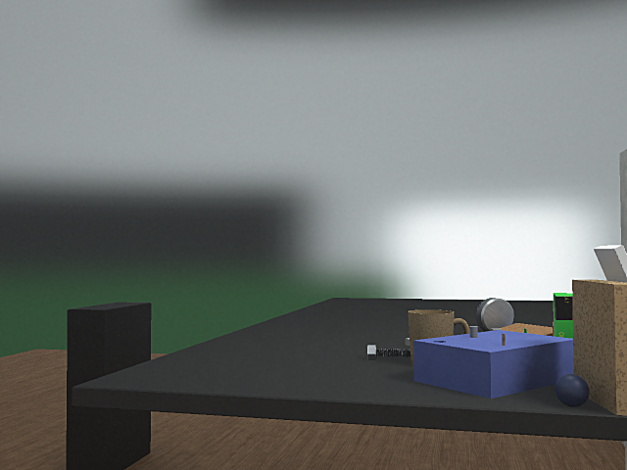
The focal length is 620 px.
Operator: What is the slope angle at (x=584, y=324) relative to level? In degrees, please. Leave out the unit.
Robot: 90
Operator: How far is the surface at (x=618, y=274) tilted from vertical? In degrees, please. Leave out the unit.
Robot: 22
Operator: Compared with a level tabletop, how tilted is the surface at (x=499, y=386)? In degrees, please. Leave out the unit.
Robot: 90
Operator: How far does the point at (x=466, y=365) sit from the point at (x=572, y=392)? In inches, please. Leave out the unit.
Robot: 5.6
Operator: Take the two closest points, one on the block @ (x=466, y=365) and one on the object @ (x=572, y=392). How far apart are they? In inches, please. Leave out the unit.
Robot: 2.7
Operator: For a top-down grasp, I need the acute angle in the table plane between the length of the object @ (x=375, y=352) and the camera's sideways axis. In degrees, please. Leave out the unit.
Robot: 4
